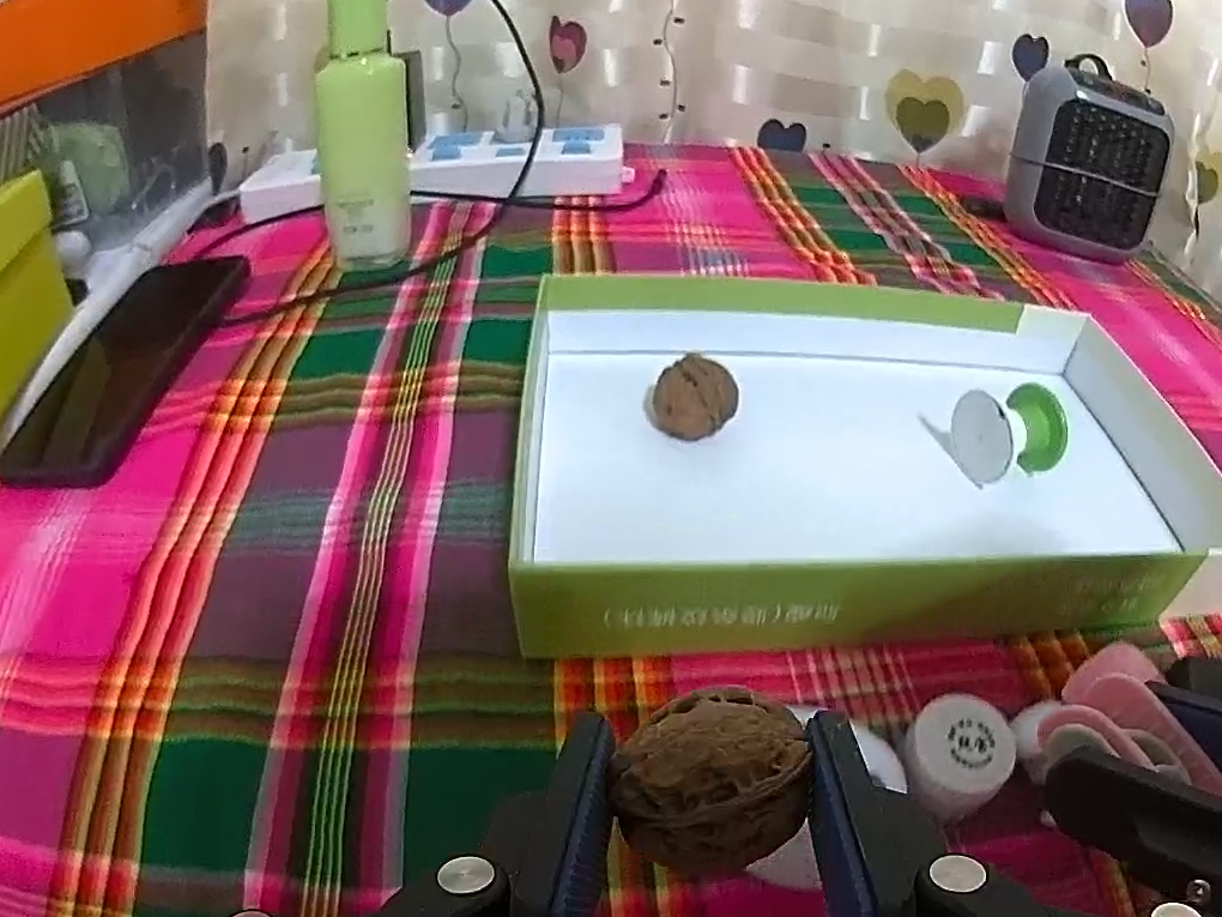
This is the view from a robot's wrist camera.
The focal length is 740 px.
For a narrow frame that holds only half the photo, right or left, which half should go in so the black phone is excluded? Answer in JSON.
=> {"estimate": "right"}
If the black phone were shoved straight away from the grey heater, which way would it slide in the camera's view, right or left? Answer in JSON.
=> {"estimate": "left"}
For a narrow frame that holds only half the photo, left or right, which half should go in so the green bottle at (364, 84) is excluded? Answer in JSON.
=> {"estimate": "right"}
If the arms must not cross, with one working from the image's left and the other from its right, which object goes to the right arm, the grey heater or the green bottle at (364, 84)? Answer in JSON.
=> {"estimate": "the grey heater"}
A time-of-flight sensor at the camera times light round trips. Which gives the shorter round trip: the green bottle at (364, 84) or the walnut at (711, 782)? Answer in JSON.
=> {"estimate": "the walnut"}
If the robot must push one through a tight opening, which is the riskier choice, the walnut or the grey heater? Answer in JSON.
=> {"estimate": "the grey heater"}
